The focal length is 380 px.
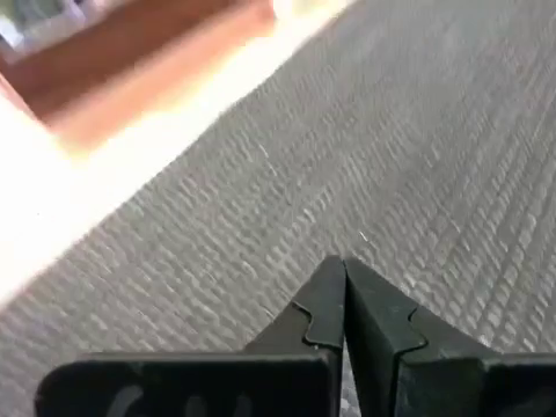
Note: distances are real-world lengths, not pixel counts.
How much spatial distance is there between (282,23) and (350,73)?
9.3cm

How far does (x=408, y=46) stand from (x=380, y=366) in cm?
25.4

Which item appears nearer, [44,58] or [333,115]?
[333,115]

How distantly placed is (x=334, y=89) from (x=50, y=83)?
20.9 centimetres

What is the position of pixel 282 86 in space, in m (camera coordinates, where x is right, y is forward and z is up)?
(0.003, 0.251, 0.081)

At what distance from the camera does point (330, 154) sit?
20.7 centimetres

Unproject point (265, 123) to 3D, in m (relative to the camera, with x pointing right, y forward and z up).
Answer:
(-0.007, 0.231, 0.052)

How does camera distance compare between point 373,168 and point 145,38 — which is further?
point 145,38

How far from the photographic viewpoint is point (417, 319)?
0.065 m

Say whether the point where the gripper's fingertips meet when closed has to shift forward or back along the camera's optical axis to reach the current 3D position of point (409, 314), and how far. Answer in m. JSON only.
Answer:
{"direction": "back", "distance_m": 0.041}

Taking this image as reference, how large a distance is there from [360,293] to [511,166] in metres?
0.151

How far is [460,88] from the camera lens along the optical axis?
22.5cm

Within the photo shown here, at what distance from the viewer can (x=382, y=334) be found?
0.206ft

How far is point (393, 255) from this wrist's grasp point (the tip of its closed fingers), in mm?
62

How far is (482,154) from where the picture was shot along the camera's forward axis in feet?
0.621

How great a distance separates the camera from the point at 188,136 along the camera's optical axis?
0.236m

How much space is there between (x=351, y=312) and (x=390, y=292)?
0.035 feet

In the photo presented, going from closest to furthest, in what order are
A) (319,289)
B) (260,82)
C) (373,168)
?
(319,289) < (373,168) < (260,82)

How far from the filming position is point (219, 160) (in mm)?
218

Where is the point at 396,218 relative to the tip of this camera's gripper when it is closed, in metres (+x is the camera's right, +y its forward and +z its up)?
(0.036, 0.066, 0.015)

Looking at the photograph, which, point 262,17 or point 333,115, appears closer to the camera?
point 333,115

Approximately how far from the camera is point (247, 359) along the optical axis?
3.5cm

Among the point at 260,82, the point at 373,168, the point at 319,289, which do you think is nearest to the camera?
the point at 319,289

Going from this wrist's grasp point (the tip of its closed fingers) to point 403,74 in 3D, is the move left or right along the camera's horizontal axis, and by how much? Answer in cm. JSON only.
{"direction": "right", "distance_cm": 6.3}

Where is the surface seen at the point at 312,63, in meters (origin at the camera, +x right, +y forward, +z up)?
(0.024, 0.263, 0.102)

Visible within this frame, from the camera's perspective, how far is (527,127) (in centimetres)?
19.6

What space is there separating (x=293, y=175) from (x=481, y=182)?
9.6cm
